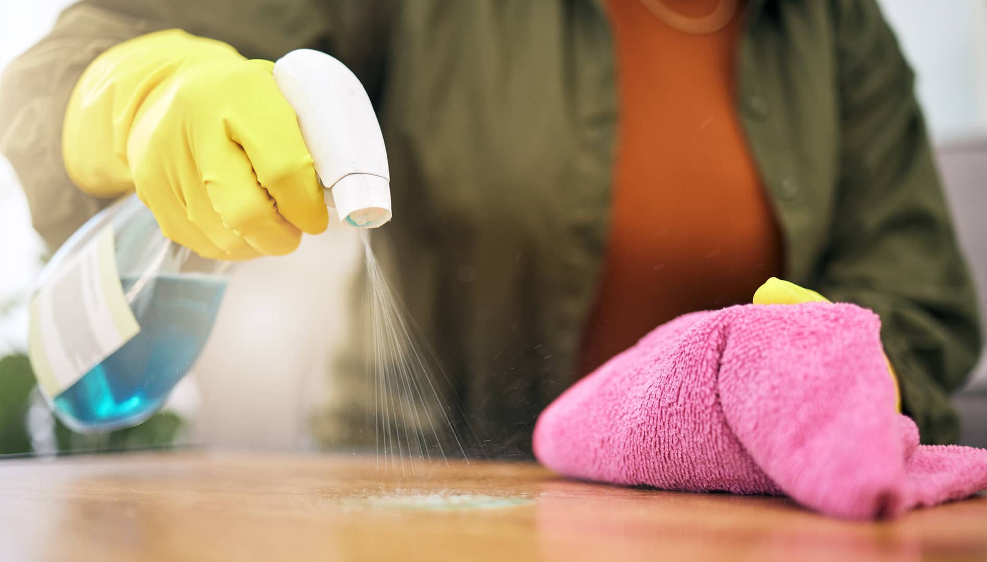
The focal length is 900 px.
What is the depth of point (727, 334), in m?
0.414
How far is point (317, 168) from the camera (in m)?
0.449
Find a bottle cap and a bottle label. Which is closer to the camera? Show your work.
Bottle cap: pixel (362, 200), depth ≈ 43.5 cm
Bottle label: pixel (79, 317), depth ≈ 52.1 cm
Comparison: 43.5 < 52.1
Answer: bottle cap
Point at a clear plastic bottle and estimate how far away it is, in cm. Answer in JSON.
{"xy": [170, 289], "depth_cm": 54.4}
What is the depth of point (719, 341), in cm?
41.4
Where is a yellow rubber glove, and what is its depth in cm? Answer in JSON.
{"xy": [194, 144], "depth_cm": 47.7}
